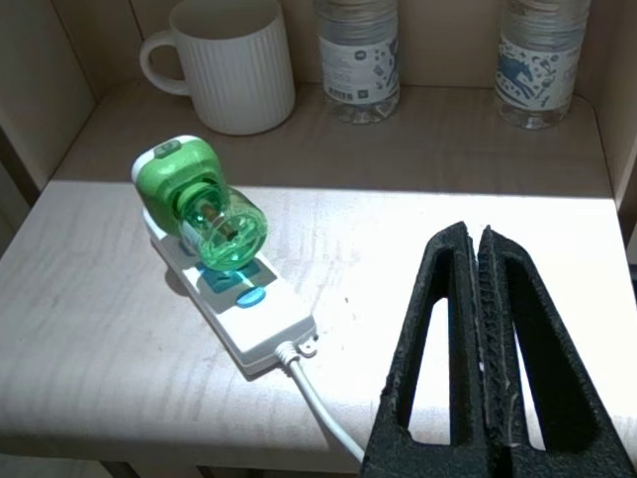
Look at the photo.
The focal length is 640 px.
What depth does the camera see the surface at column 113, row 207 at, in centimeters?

56.9 cm, roughly.

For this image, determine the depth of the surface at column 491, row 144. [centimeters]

Approximately 56.1 cm.

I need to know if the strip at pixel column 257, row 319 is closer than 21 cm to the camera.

no

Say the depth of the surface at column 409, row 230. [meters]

It's about 0.504 m away.

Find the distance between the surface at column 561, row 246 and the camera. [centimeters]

It's 47.7 cm away.

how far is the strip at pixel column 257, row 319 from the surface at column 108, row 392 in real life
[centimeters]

roughly 11.1 cm

